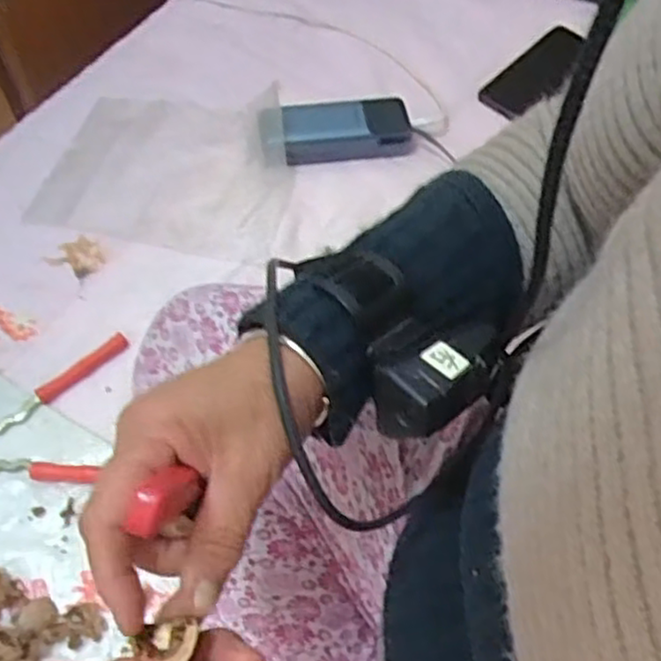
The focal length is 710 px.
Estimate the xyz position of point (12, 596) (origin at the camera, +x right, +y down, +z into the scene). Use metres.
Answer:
(-0.229, 0.192, 0.510)

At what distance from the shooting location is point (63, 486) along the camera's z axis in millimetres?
557

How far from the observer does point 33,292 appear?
65.5cm

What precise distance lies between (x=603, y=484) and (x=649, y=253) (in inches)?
2.57

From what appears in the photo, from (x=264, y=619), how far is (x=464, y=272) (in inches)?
10.03

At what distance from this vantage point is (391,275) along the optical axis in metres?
0.32

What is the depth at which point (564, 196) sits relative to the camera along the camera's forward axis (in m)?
0.34

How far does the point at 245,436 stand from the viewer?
27.8 centimetres

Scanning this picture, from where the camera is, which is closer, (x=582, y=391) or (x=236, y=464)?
(x=582, y=391)

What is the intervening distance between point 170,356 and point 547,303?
254 millimetres

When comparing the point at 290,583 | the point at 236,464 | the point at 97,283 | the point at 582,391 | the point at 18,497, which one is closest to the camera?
the point at 582,391

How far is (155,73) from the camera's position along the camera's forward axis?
82.7cm

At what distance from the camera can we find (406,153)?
75.8cm

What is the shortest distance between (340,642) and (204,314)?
0.771 feet

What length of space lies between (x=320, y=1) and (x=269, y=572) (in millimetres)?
693

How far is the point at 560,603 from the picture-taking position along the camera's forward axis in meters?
0.20

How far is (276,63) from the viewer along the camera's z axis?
83.9cm

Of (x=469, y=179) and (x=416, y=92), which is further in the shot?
(x=416, y=92)

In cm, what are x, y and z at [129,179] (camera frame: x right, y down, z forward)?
(-20.5, -15.4, 72.0)

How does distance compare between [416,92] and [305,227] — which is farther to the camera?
[416,92]

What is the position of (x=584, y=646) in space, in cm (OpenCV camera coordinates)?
(6.8, 8.4, 18.8)

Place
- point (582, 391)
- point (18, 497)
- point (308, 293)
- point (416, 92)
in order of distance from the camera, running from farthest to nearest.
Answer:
point (416, 92)
point (18, 497)
point (308, 293)
point (582, 391)

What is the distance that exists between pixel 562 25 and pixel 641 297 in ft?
2.58
